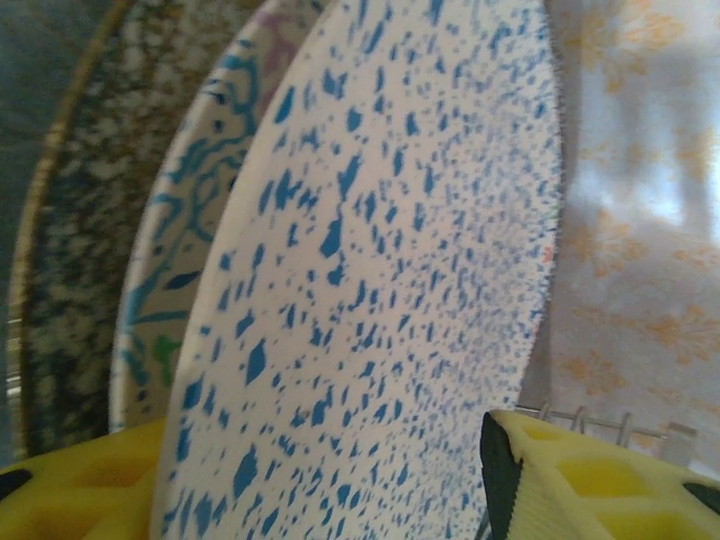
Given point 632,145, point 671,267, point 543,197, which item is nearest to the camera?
point 543,197

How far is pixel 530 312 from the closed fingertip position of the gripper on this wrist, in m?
0.18

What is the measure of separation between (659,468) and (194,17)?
0.370 feet

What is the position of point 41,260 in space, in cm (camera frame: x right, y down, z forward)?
(-4.9, -0.2, 6.8)

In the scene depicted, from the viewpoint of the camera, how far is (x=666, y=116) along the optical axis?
252 millimetres

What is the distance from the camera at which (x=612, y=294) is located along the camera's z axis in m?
0.34

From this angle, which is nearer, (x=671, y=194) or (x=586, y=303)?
(x=671, y=194)

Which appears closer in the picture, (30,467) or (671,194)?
(30,467)

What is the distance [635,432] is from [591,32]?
268 millimetres

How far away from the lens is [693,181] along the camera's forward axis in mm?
263

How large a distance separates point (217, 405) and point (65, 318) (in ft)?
0.10

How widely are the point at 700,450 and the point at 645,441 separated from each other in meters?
0.12

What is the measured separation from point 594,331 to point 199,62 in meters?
0.38

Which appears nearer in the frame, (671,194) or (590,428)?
(671,194)

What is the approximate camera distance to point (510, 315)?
8.58 inches

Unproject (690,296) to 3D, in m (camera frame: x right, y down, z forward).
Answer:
(0.235, 0.018, 0.306)

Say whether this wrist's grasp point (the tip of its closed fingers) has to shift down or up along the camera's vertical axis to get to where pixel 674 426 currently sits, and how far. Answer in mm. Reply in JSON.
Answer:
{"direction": "down", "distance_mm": 64}

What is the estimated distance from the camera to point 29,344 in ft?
0.23

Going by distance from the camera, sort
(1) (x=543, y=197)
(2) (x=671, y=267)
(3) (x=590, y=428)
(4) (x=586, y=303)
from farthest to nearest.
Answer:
(4) (x=586, y=303) → (3) (x=590, y=428) → (2) (x=671, y=267) → (1) (x=543, y=197)

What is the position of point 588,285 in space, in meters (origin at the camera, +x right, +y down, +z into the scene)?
(0.186, 0.011, 0.349)

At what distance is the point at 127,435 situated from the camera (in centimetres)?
7.8

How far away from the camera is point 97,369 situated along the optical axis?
0.272 feet

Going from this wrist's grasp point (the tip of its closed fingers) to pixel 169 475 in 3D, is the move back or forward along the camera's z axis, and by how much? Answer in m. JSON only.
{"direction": "back", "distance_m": 0.028}

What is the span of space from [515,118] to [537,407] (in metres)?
0.25

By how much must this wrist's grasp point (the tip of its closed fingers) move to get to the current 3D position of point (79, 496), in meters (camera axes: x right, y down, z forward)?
(-0.040, -0.003, -0.032)

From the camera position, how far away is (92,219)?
0.08 meters

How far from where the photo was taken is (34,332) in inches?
2.73
